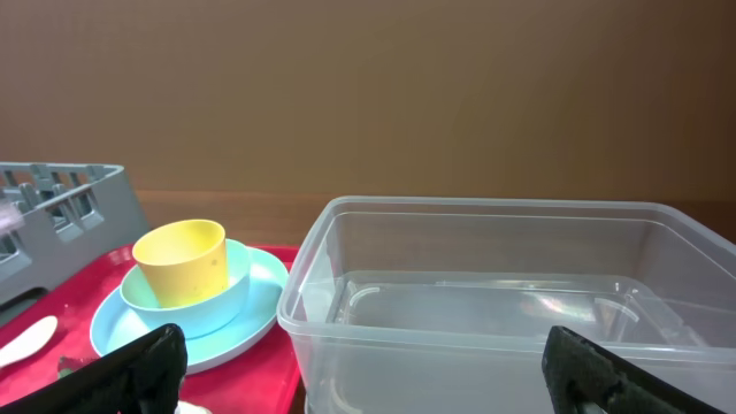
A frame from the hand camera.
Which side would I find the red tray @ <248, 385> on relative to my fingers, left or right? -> left
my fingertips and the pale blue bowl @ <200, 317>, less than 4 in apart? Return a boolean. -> False
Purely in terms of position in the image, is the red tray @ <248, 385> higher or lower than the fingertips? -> Lower
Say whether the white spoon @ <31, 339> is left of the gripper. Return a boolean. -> True
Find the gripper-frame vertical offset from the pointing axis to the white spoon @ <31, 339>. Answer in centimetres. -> down by 18.5
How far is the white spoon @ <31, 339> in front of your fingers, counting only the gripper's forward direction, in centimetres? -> 18.7
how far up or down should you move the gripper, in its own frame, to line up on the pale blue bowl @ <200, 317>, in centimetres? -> down by 14.7
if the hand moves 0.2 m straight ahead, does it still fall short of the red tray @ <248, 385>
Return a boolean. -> False
